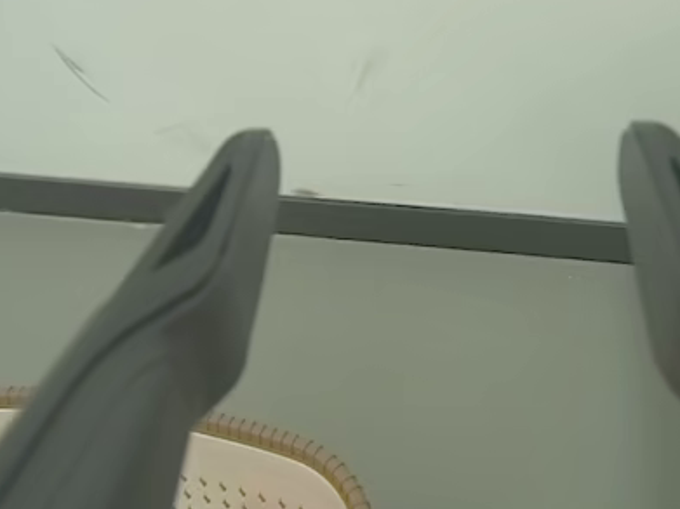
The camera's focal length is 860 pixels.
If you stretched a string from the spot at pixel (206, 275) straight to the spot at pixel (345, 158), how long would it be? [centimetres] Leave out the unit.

65.7

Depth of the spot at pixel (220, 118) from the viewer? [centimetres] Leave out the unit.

73.7

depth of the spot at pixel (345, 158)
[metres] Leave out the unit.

0.736

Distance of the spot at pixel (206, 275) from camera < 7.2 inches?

Yes.

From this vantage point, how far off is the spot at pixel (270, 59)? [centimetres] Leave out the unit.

68.0

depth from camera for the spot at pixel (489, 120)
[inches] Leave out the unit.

26.4

